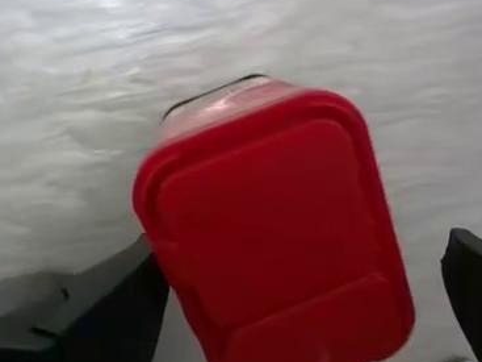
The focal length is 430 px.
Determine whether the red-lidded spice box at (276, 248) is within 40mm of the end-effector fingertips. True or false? True
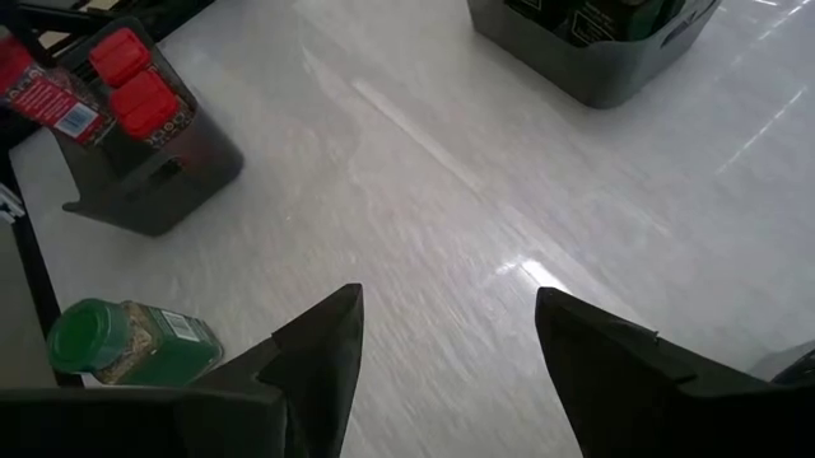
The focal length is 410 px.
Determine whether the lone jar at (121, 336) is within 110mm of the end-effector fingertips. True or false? False
